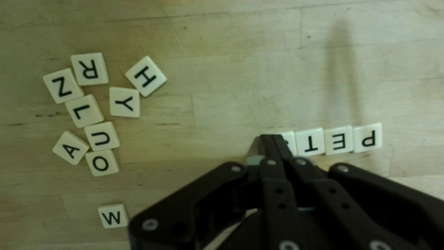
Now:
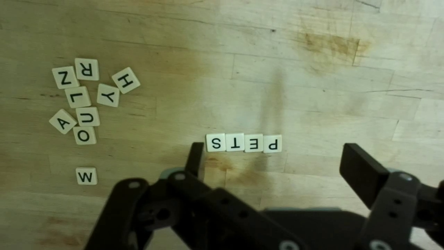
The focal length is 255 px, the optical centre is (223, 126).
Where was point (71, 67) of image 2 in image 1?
[68, 70]
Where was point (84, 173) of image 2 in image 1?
[110, 213]
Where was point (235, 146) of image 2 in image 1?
[311, 148]
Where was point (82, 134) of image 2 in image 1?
[98, 161]
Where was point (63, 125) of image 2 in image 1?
[71, 152]
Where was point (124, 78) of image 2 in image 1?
[143, 74]
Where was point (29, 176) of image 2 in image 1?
[42, 225]
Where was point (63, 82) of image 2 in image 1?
[61, 93]
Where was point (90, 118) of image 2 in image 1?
[105, 138]
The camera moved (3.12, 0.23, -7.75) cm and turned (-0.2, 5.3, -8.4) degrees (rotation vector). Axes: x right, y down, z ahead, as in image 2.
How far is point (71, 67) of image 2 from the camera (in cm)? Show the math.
Match in image 1: (68, 70)
Lens distortion: small
Corrected for the turn = (68, 70) rotated by (0.2, -5.3, 8.4) degrees = (44, 40)
Disparity in x = 44 − 71 = -27 px
Pixels from centre = 44 − 223 = -179 px
Depth = (focal length × move right − pixels from centre × move ahead) ÷ disparity = (255 × 3.12 − (-179) × (-7.75)) ÷ (-27) = (795.6 − 1387.25) ÷ (-27) = -591.65 ÷ (-27) = 21.9 cm
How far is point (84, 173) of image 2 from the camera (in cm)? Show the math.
Match in image 1: (110, 213)
Lens distortion: small
Corrected for the turn = (110, 213) rotated by (0.2, -5.3, 8.4) degrees = (68, 196)
Disparity in y = 196 − 173 = 23 px
Pixels from centre = 196 − 126 = 70 px
Depth = (focal length × move down − pixels from centre × move ahead) ÷ disparity = (255 × 0.23 − 70 × (-7.75)) ÷ 23 = (58.65 − (-542.5)) ÷ 23 = 601.15 ÷ 23 = 26.1 cm
